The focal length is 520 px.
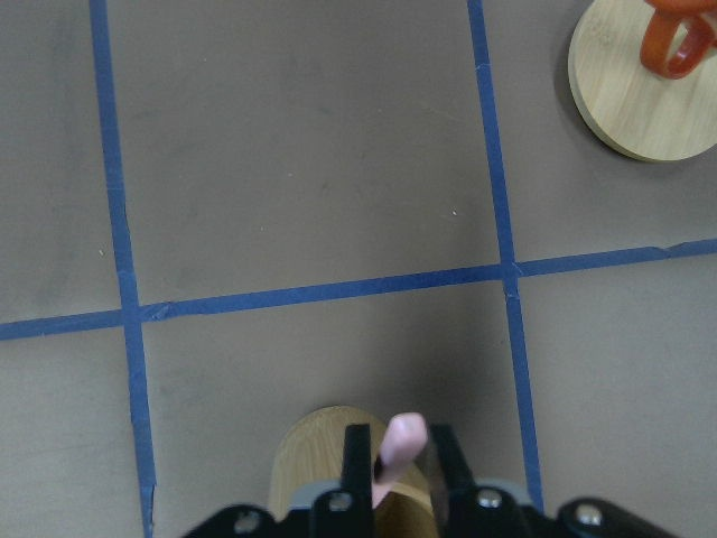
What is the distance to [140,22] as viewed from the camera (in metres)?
0.316

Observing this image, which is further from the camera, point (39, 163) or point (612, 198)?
point (612, 198)

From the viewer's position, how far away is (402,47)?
336 millimetres

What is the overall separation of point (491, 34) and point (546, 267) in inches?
6.22

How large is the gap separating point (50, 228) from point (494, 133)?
28.0 cm

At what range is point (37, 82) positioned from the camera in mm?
308

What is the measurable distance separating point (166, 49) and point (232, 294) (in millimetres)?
155

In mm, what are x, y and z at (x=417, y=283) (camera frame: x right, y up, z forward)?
(36, -9, 332)

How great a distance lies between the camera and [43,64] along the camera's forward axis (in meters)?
0.309

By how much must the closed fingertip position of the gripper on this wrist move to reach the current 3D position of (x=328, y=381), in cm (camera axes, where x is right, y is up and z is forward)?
(-3.2, -1.2, 16.3)

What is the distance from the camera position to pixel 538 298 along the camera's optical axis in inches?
13.45

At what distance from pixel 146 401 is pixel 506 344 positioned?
0.226 m

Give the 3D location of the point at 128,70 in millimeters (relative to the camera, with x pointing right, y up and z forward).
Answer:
(-141, 120, 315)

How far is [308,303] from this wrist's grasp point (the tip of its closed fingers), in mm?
173

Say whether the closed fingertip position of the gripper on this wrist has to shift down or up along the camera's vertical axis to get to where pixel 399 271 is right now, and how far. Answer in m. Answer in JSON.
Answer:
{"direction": "up", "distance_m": 0.056}

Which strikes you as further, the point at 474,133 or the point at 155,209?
the point at 474,133

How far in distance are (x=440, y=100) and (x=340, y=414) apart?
0.208 meters

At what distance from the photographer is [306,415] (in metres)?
0.320

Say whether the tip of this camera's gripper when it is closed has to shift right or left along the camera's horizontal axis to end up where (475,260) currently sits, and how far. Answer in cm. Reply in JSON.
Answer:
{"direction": "right", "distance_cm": 6.2}

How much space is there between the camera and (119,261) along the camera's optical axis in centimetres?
31.0

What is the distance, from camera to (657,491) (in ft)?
1.139

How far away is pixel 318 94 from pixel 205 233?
11.2 centimetres

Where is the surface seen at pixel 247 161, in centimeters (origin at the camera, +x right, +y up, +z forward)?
(-7.0, 6.6, 32.2)

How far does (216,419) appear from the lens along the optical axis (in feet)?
1.031

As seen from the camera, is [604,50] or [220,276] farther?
[604,50]
